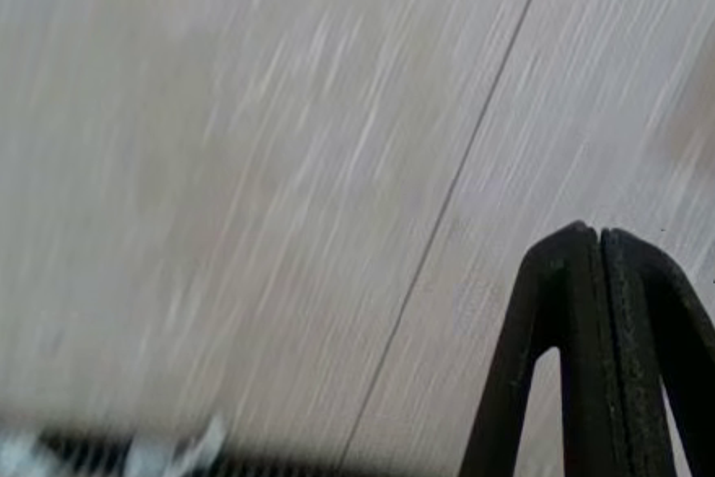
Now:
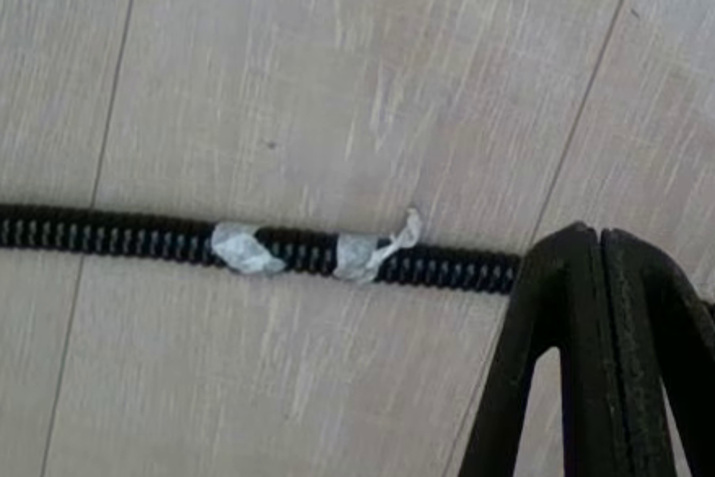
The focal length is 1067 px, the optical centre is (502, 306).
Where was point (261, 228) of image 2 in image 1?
[46, 428]
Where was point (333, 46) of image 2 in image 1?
[124, 245]
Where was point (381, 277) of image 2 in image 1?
out of view
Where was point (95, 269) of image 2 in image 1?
out of view
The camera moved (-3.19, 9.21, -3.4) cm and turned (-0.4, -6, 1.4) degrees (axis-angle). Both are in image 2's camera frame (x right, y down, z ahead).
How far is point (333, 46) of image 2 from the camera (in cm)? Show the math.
In image 1: (124, 245)
Lens distortion: small
Corrected for the turn = (124, 245) rotated by (0.4, 6, -1.4) degrees = (244, 247)
Disparity in y = 247 − 46 = 201 px
Pixels from centre = 247 − 306 = -59 px
Depth = (focal length × move down − pixels from centre × move ahead) ÷ disparity = (1067 × 9.21 − (-59) × (-3.4)) ÷ 201 = (9827.07 − 200.6) ÷ 201 = 9626.47 ÷ 201 = 47.9 cm
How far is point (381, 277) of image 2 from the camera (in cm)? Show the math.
In image 1: out of view, so can't triangulate
Estimated depth ≈ 50.2 cm
